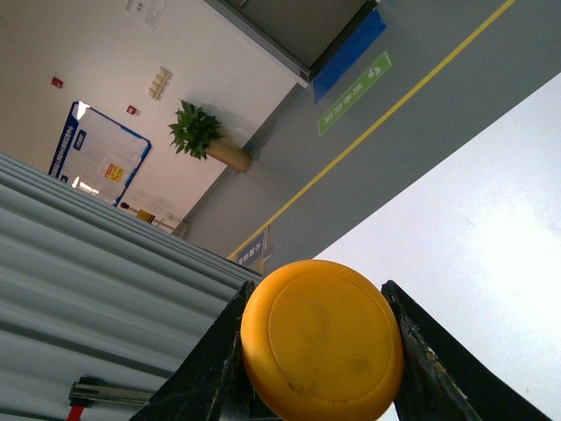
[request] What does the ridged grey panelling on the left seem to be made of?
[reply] It seems to be made of metal.
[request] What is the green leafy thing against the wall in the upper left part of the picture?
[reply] A potted plant
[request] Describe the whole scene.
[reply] The view is tilted and shows an indoor space with a grey floor, a yellow line on it and a pale wall. A rounded orange object sits between dark gripper fingers at the bottom, next to a large white surface. Grey ridged panels are on the left, and a potted plant stands in the background.
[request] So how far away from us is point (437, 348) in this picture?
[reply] 2.8 inches
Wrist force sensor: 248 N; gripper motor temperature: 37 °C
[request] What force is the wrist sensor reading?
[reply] 248 N
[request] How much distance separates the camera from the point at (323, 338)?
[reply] 3.0 inches
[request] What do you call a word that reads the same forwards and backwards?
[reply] It is called a palindrome.
